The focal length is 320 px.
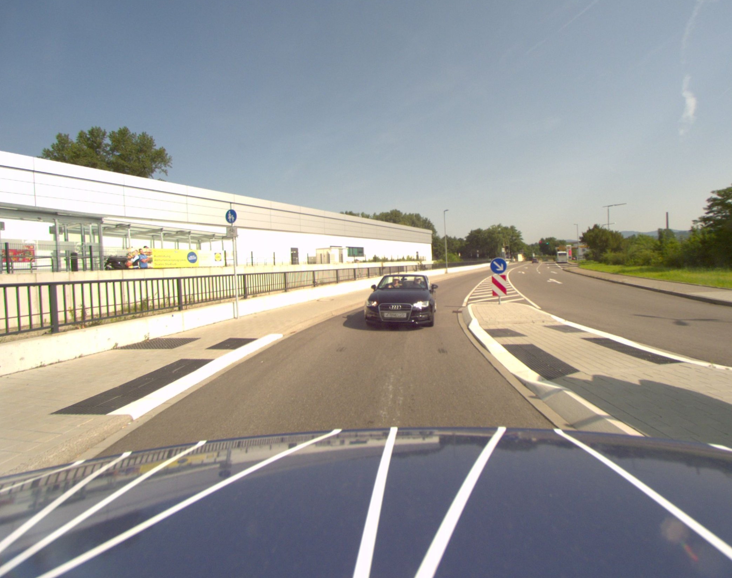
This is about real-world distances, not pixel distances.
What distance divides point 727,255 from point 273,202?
40336 millimetres

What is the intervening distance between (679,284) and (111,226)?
33.4 metres

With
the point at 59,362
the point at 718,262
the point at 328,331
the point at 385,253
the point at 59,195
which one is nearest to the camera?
the point at 59,362

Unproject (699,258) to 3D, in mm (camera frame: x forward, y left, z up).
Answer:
(25977, -30040, 2728)

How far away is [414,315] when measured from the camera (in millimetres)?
8043

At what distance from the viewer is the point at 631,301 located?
13283 millimetres

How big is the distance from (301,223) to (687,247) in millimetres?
39680

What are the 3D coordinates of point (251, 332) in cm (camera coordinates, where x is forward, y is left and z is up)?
(837, 281, -106)

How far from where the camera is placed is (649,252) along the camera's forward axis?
32.1 meters

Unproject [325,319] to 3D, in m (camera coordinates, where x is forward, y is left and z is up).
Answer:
(10.03, 1.19, -0.91)

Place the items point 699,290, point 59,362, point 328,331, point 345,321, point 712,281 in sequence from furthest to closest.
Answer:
point 712,281 > point 699,290 > point 345,321 > point 328,331 > point 59,362

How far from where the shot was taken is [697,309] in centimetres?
1079

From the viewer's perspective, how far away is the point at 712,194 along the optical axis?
22118mm

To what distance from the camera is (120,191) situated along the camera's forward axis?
2330cm

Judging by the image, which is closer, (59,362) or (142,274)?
(59,362)

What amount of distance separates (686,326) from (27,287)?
71.0 ft

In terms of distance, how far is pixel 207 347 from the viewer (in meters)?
7.10

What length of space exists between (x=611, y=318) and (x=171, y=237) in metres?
25.8

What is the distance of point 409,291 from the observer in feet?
33.6

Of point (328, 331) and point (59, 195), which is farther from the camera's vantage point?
point (59, 195)

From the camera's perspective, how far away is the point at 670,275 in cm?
1988

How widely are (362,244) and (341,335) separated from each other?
4077cm

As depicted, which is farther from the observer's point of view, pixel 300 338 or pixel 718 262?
pixel 718 262
